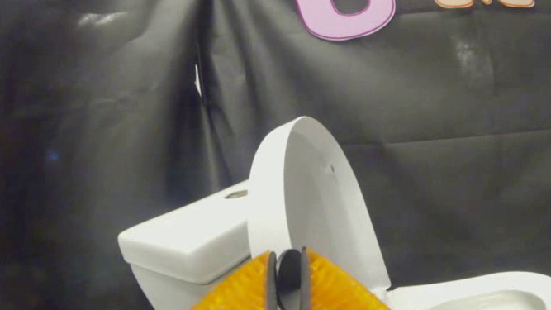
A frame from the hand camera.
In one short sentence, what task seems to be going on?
The gripper seems to be moving the toilet's lid or seat.
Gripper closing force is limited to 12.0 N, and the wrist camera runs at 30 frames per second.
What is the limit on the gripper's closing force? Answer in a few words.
12.0 N
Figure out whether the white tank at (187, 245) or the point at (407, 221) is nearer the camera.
The white tank at (187, 245)
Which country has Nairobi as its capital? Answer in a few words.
Kenya
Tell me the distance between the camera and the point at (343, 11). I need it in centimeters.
62.7 centimetres
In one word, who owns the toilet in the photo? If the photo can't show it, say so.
Unknown
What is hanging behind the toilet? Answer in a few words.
A dark sheet or curtain
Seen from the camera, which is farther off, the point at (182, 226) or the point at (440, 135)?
The point at (440, 135)
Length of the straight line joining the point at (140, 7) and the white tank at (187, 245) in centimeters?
70.2 centimetres
